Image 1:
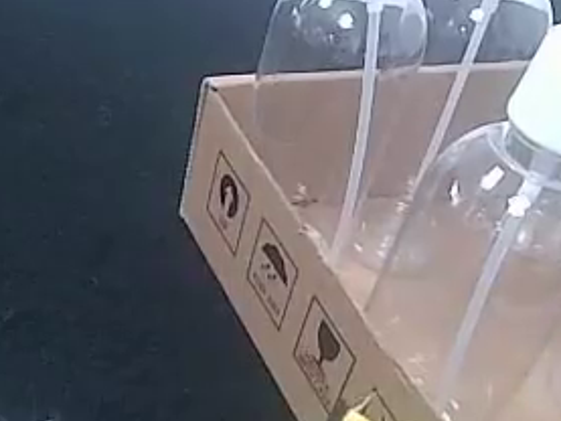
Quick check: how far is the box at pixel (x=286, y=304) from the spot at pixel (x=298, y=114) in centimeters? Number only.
5.9
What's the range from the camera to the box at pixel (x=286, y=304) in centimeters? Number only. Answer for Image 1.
25.3
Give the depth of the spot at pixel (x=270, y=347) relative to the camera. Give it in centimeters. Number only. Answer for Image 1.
26.4
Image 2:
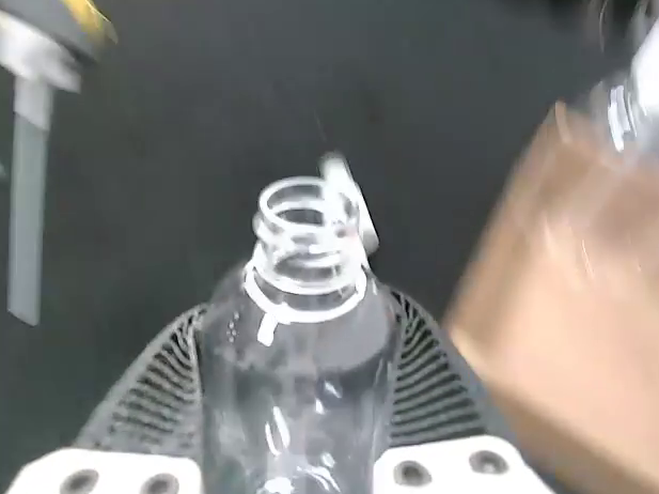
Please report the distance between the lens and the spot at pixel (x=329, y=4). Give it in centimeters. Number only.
36.2
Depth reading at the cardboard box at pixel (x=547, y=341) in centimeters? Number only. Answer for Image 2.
26.2
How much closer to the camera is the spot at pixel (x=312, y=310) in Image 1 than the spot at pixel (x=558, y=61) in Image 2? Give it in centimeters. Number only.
10.5
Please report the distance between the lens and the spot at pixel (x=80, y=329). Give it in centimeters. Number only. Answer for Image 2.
24.3
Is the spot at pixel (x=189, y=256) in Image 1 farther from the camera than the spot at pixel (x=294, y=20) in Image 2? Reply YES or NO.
NO
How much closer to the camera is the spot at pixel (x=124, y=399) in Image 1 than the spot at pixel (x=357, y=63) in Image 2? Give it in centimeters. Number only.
9.1
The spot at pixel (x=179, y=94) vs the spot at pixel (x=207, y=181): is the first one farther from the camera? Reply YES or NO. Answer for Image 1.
YES
